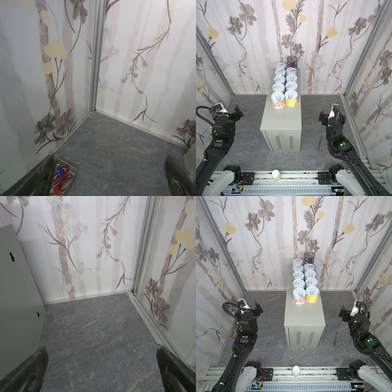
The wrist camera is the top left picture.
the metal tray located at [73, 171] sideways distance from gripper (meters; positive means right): -0.110
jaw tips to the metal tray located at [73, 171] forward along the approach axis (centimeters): 14.9
